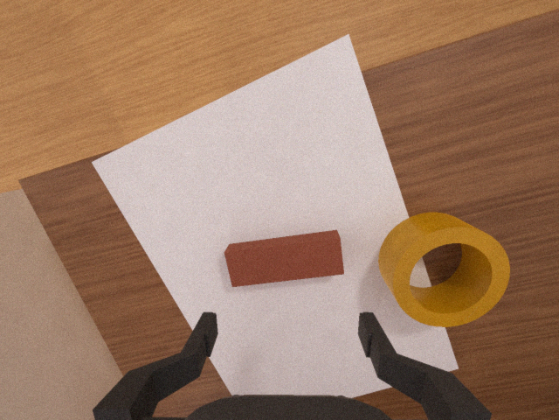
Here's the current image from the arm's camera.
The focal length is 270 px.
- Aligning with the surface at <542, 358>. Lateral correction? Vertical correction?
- It needs 320 millimetres right and 165 millimetres down.
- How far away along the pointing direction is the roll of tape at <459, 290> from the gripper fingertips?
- Something like 126 millimetres.
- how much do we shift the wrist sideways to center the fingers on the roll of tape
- Close to 186 millimetres right.
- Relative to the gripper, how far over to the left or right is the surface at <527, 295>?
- 281 millimetres right, approximately.
